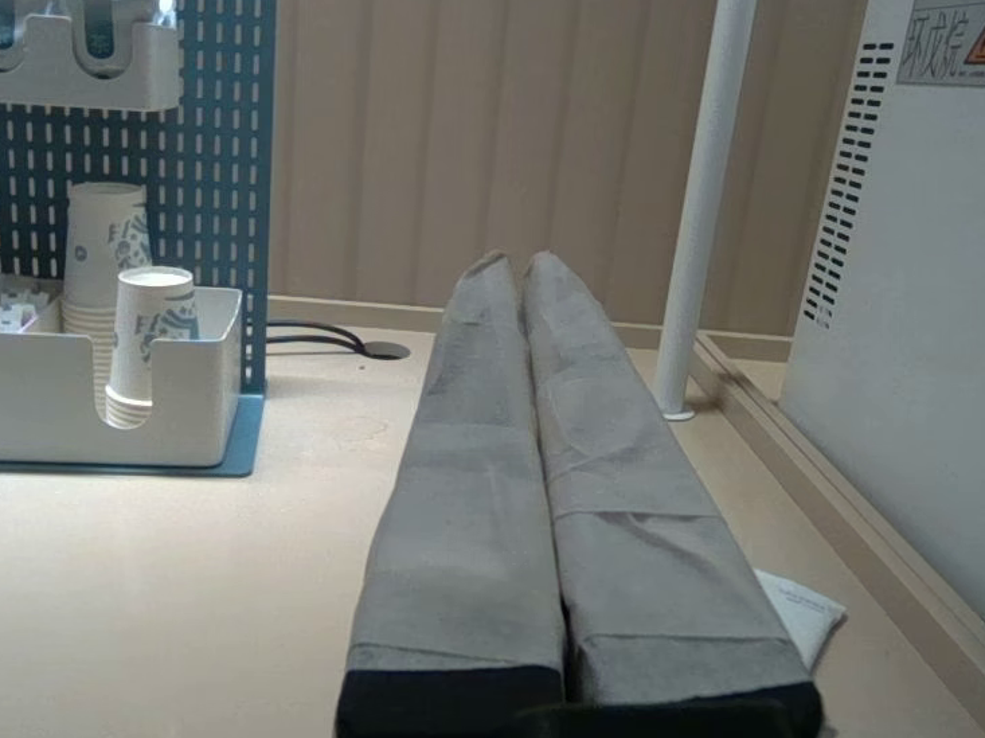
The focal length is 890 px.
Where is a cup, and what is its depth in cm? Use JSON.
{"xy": [157, 299], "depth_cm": 61.8}
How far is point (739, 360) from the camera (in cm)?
101.6
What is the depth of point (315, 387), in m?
0.84
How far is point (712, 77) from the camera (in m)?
0.76
